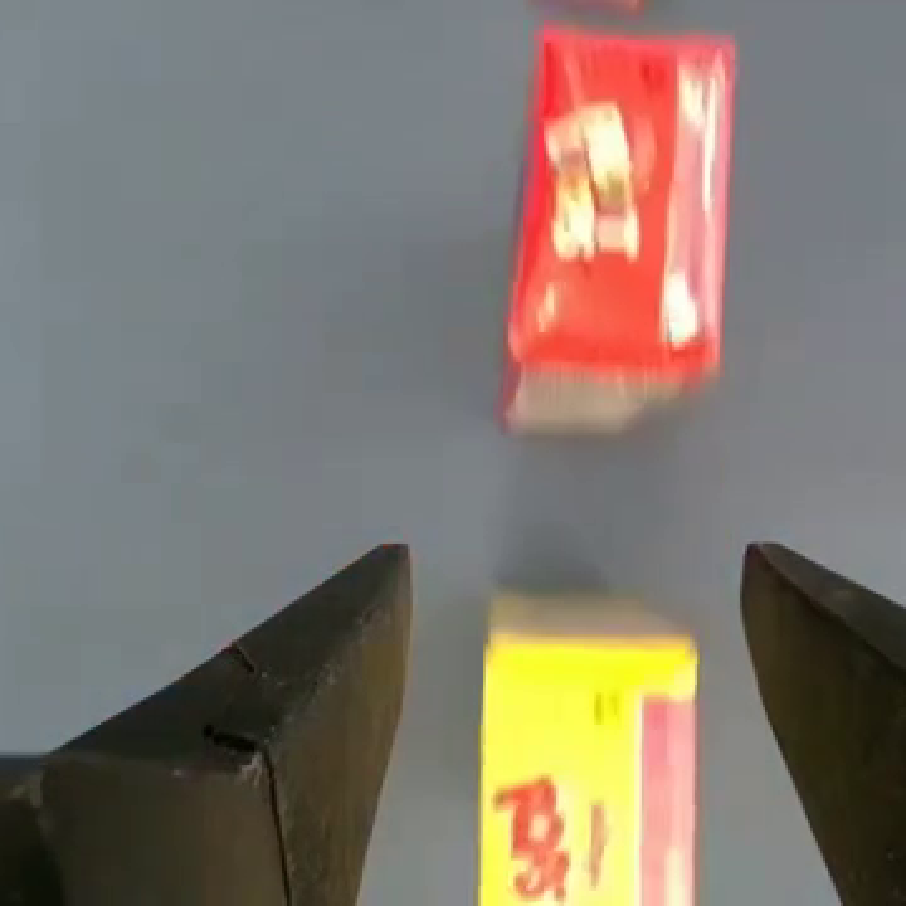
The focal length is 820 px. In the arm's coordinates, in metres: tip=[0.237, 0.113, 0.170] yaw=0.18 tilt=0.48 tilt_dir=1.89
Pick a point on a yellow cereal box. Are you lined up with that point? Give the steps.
Yellow cereal box: pixel (585, 746)
Where the gripper would land: (579, 568)
Offset right in the image ≈ -0.001 m
Offset up in the image ≈ -0.032 m
Image right, in the arm's axes = (cos(yaw), sin(yaw)) = (cos(0.18), sin(0.18)) = (0.984, 0.179)
Image up, in the arm's axes = (-sin(yaw), cos(yaw)) = (-0.179, 0.984)
Move = offset right · image right + offset up · image up = -0.001 · (0.984, 0.179) + (-0.032) · (-0.179, 0.984) = (0.005, -0.032) m
Target = tip + move = (0.237, 0.113) + (0.005, -0.032) = (0.242, 0.081) m
Length of the move = √(0.005² + (-0.032)²) = 0.032 m
Lined up (within 0.02 m)? 0.032 ≥ 0.02, so no
